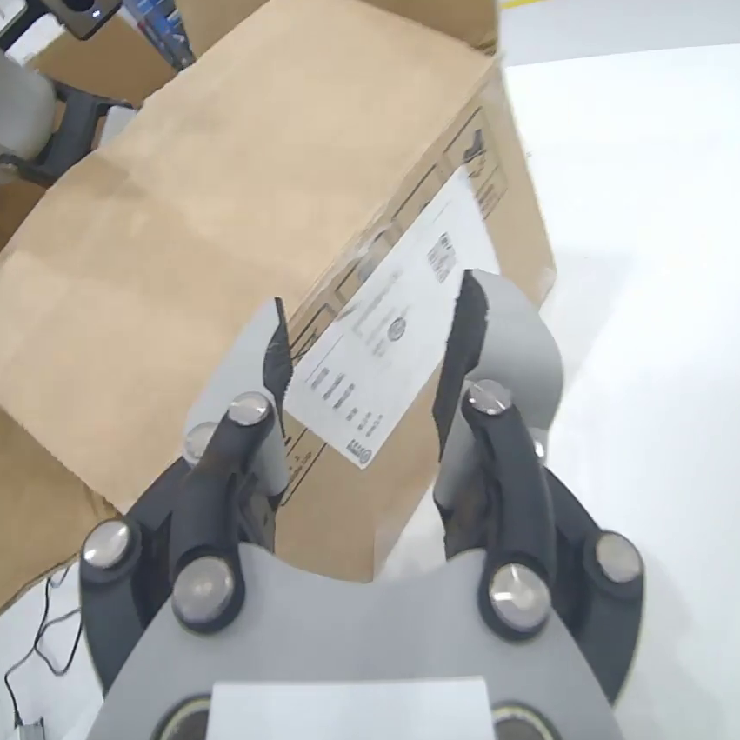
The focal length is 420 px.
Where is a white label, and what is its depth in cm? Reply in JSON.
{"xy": [365, 370], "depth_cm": 18.1}
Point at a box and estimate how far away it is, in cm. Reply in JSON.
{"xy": [303, 165], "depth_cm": 17.6}
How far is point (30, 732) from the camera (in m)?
0.90
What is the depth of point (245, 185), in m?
0.18
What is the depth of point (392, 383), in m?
0.19
